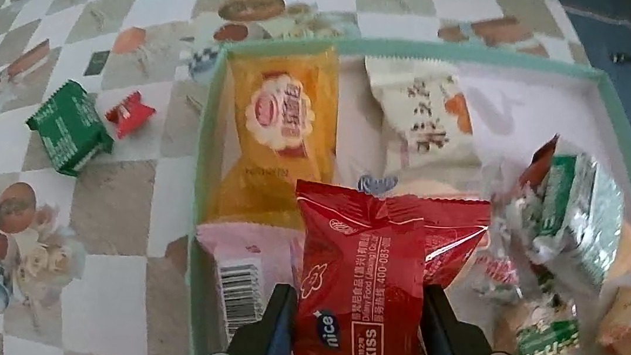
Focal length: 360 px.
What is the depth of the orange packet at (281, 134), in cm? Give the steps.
Actual size ≈ 5.0 cm
Opposite edges: (237, 129), (335, 141)
Size in the image = √((335 - 237)² + (141 - 129)²) = 99 px
Distance from the camera = focal length × actual size / size in the image = 360 × 5.0 / 99 = 18.2 cm
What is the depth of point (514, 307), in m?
0.17
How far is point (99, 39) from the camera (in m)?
0.23
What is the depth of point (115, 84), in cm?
21.7
